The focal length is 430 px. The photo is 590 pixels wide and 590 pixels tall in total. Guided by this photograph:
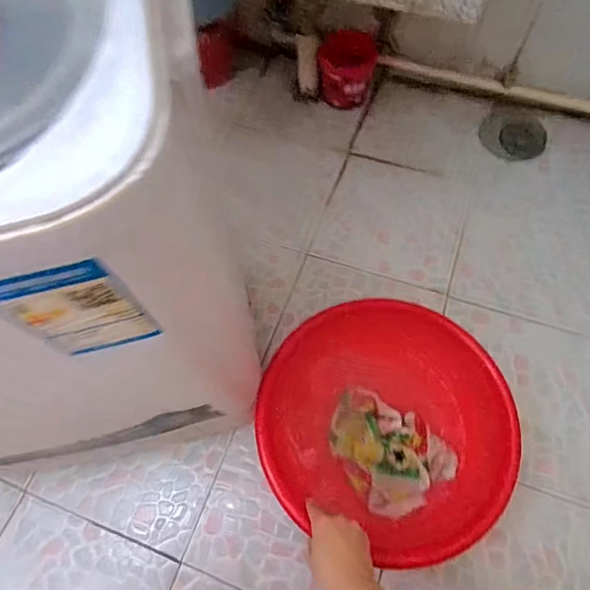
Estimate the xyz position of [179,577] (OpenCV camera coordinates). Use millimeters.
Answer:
(-177, 431, 656)

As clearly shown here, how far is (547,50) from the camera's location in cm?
91.9

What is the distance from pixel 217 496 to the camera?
706mm

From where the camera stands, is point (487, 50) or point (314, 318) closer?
point (314, 318)

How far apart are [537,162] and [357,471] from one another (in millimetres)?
783

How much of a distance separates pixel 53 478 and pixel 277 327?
0.457 metres

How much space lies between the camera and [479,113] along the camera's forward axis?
101.0 centimetres

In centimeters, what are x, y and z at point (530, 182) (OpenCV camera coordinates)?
(52.2, -24.9, 95.1)

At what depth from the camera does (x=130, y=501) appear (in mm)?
703

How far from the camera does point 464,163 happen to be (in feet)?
3.174

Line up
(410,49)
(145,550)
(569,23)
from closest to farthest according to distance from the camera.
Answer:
(145,550) → (569,23) → (410,49)

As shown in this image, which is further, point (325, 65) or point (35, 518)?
point (325, 65)

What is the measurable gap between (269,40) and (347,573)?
1.062 metres

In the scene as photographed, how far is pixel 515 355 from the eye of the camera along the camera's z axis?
31.09 inches

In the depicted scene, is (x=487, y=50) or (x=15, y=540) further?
(x=487, y=50)

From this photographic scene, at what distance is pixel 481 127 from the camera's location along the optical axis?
100.2cm

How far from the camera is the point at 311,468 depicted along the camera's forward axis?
25.86 inches

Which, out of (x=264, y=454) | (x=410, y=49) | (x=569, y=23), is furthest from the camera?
(x=410, y=49)

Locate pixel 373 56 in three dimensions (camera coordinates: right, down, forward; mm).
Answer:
(184, -560, 1009)

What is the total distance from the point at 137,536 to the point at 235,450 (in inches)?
7.71

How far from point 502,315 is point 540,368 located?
0.114m

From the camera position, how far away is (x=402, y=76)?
3.395ft

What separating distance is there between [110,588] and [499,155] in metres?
1.113
